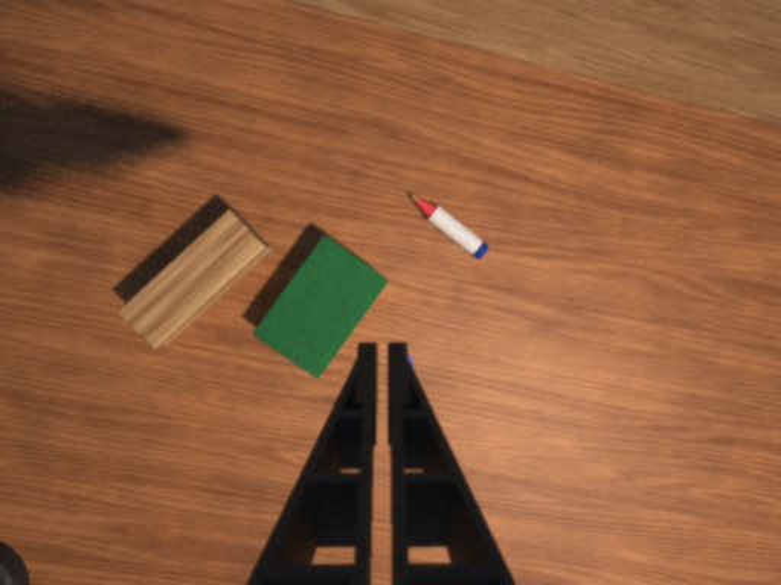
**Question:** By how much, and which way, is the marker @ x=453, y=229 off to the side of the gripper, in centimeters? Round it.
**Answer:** 6 centimeters to the right.

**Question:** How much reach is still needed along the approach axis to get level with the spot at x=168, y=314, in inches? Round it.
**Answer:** 8 inches.

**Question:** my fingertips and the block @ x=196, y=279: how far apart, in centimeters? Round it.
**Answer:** 28 centimeters.

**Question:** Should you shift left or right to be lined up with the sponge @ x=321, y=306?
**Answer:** Left.

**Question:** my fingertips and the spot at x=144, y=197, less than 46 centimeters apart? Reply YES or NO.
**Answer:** YES.

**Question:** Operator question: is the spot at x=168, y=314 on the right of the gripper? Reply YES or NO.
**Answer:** NO.

